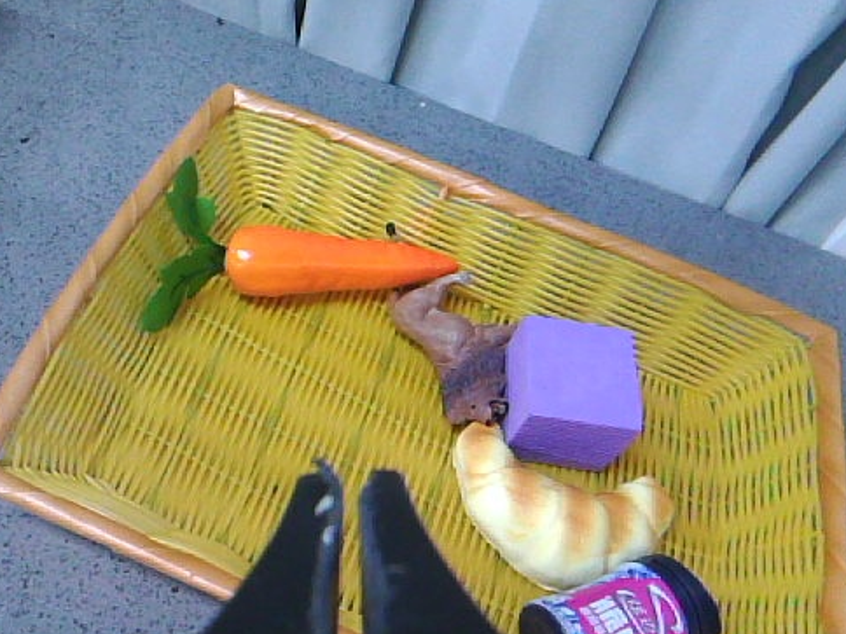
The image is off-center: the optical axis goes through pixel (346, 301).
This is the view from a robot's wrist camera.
Could you estimate the x, y, z coordinates of the small bottle relative to the camera? I'd like them in millimetres, and the axes are x right, y down, z forward.
Answer:
(131, 141, 382)
